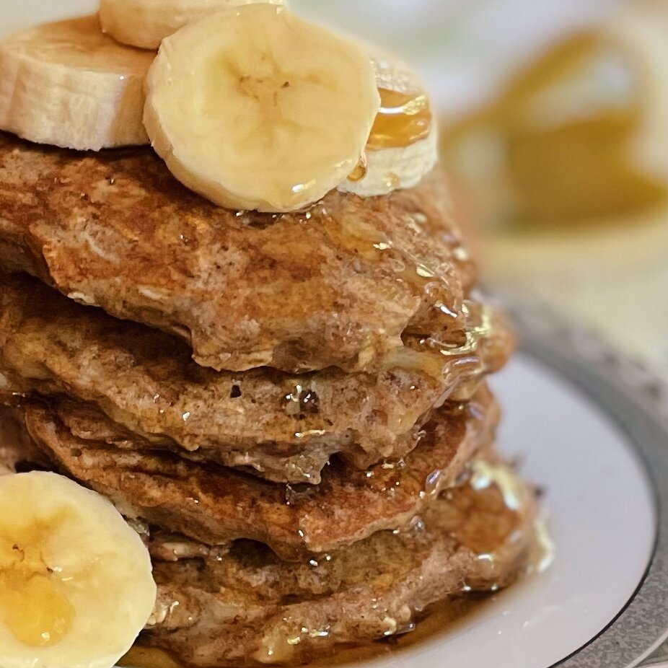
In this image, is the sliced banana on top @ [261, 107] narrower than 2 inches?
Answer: yes
